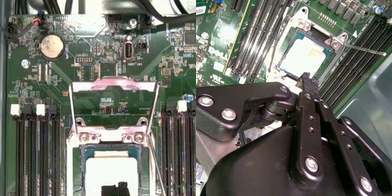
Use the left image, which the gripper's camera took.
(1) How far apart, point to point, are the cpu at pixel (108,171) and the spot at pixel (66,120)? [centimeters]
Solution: 5.6 cm
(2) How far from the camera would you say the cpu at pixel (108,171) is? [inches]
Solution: 8.6 in
